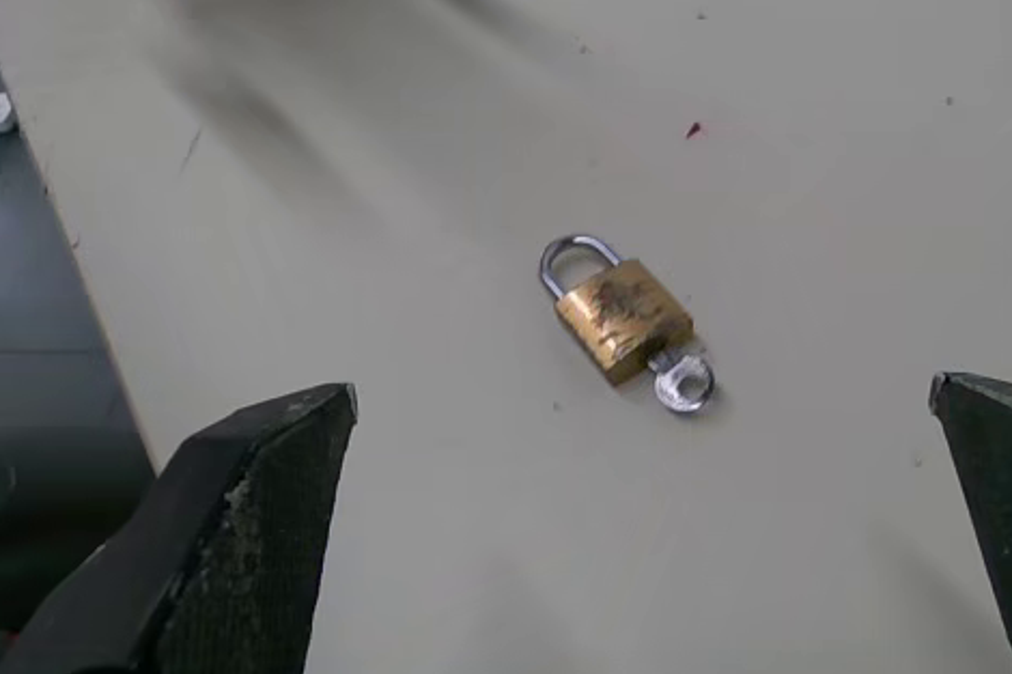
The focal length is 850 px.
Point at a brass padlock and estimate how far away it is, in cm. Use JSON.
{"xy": [621, 313], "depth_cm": 17.8}
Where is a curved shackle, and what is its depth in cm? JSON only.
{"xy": [578, 242], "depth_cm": 20.0}
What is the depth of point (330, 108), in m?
0.254
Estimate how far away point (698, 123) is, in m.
0.226
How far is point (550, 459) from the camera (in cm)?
17.6
